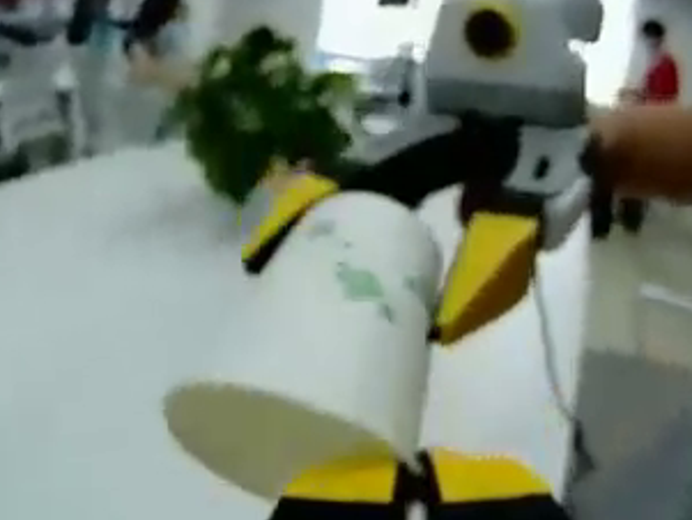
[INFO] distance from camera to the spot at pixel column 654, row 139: 28.2 cm
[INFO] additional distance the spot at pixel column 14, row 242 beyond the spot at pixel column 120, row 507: 36.6 cm
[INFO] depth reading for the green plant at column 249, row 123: 70.0 cm
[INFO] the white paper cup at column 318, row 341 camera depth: 10.7 cm
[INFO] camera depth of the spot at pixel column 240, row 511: 35.0 cm
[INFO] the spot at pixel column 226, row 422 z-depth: 10.9 cm
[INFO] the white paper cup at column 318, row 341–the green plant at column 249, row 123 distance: 64.8 cm
